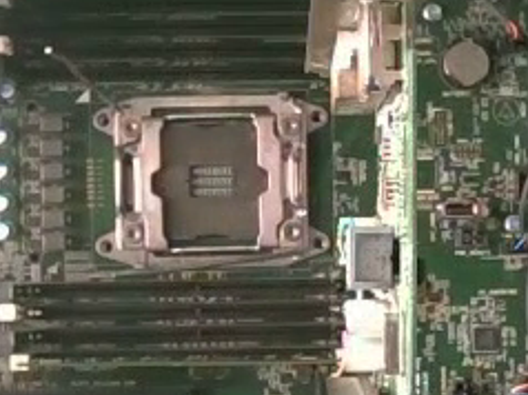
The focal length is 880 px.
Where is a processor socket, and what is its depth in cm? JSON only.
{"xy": [211, 165], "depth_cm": 38.6}
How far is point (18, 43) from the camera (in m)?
0.378
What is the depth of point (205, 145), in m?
0.386
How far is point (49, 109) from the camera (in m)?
0.384
